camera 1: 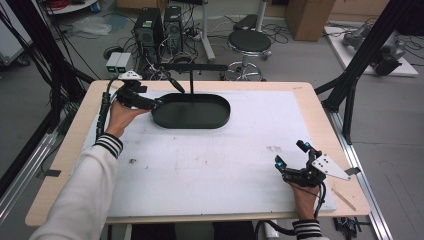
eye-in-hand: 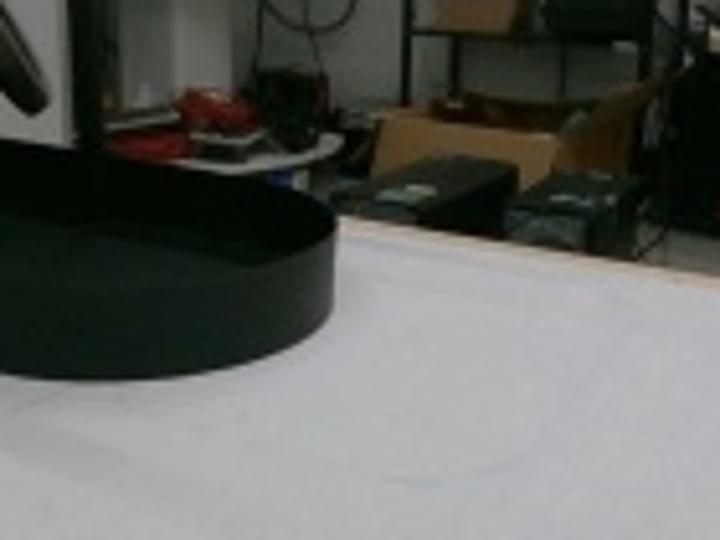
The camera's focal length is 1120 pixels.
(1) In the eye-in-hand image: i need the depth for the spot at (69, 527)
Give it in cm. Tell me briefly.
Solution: Somewhere near 25.1 cm.
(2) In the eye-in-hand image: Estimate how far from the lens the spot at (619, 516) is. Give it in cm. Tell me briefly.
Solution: Depth: 26.7 cm.
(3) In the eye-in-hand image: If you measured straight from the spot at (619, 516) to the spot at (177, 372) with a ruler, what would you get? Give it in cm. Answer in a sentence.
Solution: The distance is about 13.7 cm.
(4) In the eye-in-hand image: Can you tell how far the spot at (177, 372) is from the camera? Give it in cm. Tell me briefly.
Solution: 33.5 cm from the camera.
